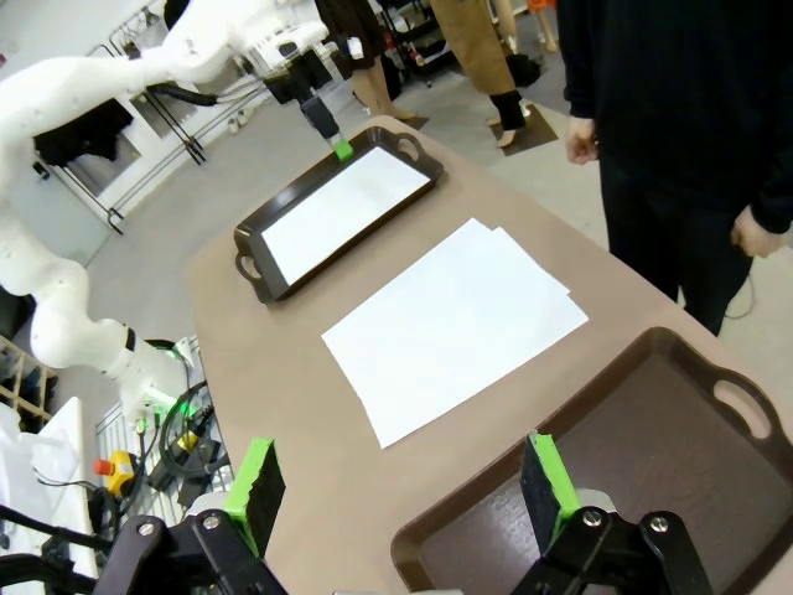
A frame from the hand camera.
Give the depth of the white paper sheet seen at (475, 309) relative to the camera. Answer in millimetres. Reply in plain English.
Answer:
The estimated depth of the white paper sheet seen at (475, 309) from the camera is 587 millimetres.
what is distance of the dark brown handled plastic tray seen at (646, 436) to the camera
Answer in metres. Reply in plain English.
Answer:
The distance from the camera to the dark brown handled plastic tray seen at (646, 436) is 0.405 metres.
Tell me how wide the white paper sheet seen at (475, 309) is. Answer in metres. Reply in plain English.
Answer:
The physical width of the white paper sheet seen at (475, 309) comes out to 0.298 metres.
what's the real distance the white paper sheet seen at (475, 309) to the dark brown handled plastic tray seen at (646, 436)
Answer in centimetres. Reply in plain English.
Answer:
The 3D distance between the white paper sheet seen at (475, 309) and the dark brown handled plastic tray seen at (646, 436) comes to 27.4 centimetres.
